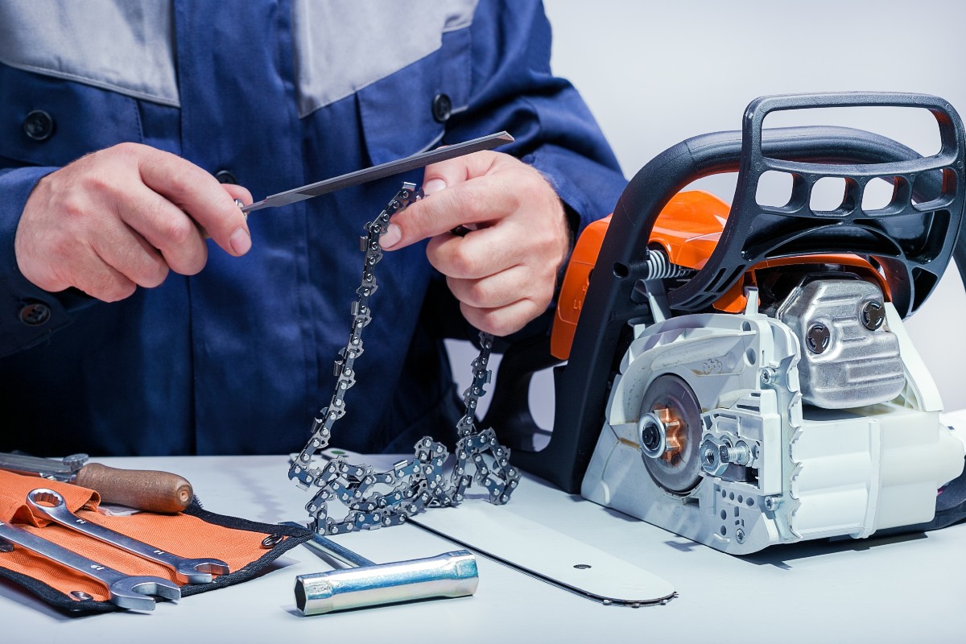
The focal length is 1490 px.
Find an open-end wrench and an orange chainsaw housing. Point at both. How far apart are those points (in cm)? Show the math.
Open-end wrench: pixel (124, 542), depth ≈ 74.5 cm
Orange chainsaw housing: pixel (681, 248), depth ≈ 82.3 cm
Offset in the image plane ≈ 32.6 cm
Depth offset = 82.3 − 74.5 = 7.8 cm
Straight-line distance = √(offset in the image plane² + depth offset²) = √(32.6² + 7.8²) = 33.5 cm
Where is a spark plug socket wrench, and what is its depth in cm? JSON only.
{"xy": [381, 580], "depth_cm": 70.3}
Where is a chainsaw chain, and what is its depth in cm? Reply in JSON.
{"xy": [428, 455], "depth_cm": 85.4}
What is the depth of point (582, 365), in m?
0.88
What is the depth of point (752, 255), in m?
0.77
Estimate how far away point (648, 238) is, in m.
0.84
